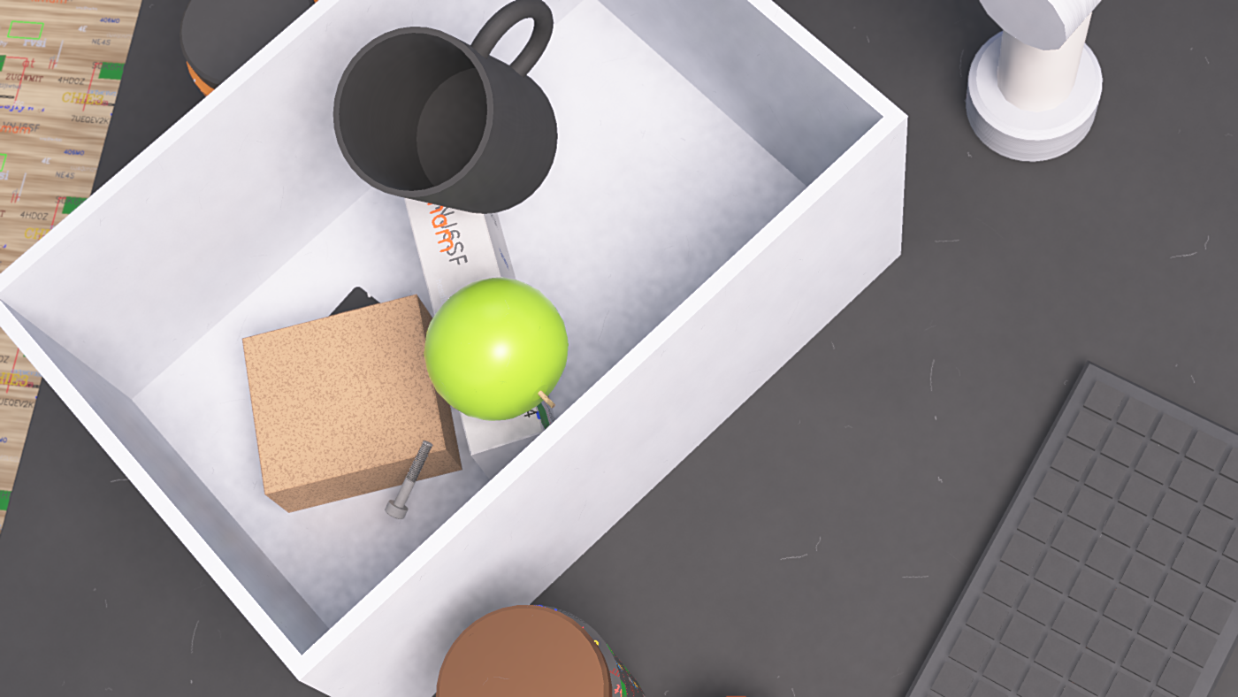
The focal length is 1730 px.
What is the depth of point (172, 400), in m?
0.997
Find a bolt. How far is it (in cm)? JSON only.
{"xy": [408, 483], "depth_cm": 91.6}
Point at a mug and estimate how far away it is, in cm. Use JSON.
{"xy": [440, 115], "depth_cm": 91.1}
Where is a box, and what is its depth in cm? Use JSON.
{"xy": [347, 405], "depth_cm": 93.4}
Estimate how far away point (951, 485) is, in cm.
92.3
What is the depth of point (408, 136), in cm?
90.2
